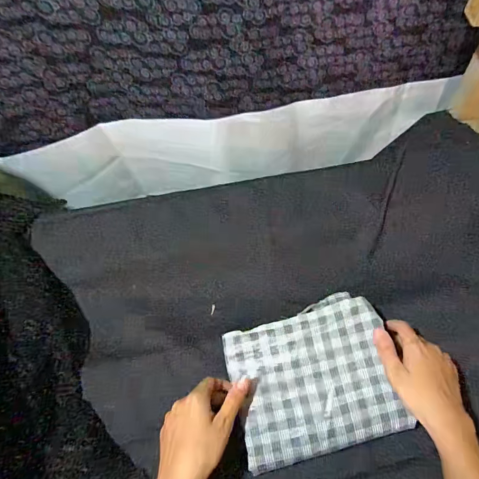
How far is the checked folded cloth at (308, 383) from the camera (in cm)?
41.3
